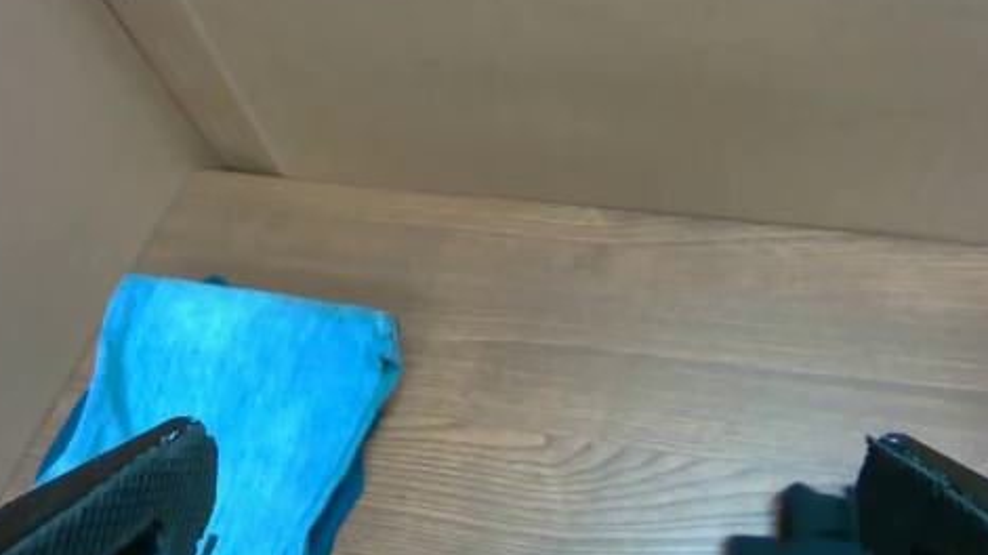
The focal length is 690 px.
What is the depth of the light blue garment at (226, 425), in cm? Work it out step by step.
Physical size ≈ 21.6 cm
Edges: (96, 373), (343, 473)
Apparent size = sqrt((343 - 96)^2 + (473 - 373)^2) = 266 px
Depth = focal length * physical size / apparent size = 690 * 21.6 / 266 = 56.0 cm
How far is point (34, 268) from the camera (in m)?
0.62
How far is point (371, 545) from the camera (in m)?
0.56
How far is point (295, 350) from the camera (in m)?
0.56
